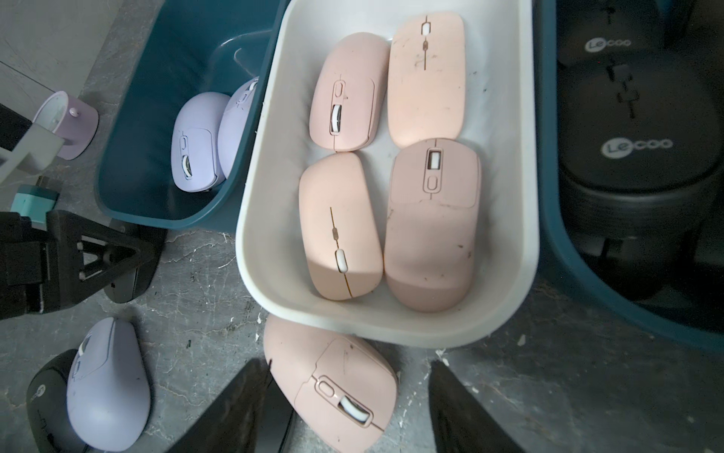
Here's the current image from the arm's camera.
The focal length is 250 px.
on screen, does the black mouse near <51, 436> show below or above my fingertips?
In the shot, the black mouse near <51, 436> is below the fingertips.
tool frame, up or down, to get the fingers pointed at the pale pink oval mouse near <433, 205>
The gripper should go up.
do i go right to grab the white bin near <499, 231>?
yes
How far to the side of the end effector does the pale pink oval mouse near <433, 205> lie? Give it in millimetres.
51 millimetres right, roughly.
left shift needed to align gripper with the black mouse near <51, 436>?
yes
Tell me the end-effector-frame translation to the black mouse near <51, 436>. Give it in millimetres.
Move the gripper 268 millimetres left, 172 millimetres down and 60 millimetres forward.
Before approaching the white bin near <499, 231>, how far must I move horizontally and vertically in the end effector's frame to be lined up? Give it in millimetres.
In gripper coordinates, pointing the fingers straight at the white bin near <499, 231> calls for a shift of 80 millimetres right and 24 millimetres up.
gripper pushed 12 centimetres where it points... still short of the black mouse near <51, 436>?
no
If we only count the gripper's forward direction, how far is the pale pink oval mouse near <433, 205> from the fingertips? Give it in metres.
About 0.081 metres, forward only.
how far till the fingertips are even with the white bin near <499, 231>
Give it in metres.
Around 0.059 metres to go.
